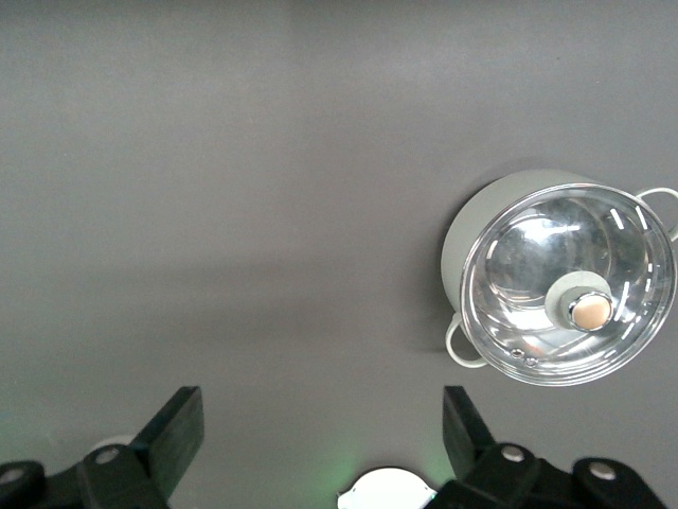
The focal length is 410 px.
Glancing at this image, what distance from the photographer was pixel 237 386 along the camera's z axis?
0.674m

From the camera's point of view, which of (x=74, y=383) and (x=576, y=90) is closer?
(x=576, y=90)

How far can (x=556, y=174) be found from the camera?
1.627 feet

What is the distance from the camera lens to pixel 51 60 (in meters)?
0.541

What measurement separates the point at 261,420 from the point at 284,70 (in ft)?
1.794

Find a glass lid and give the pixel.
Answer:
(566, 282)

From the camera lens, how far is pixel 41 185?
1.937 ft

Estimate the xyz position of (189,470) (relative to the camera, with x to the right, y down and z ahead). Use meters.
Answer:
(-0.274, 0.384, 0.730)

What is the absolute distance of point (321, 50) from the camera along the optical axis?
523 millimetres

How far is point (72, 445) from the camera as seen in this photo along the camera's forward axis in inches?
28.57

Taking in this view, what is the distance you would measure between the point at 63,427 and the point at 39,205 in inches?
15.65

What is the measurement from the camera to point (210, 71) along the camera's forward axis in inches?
21.10

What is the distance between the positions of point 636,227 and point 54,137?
2.502 ft

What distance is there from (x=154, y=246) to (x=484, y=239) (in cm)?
46.6

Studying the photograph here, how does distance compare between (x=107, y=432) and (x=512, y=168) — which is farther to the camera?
(x=107, y=432)

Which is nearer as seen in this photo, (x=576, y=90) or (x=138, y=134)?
(x=576, y=90)

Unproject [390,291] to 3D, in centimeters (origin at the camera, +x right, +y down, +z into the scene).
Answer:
(7.2, 5.2, 61.3)

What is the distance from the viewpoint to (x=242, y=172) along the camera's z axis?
1.877 ft
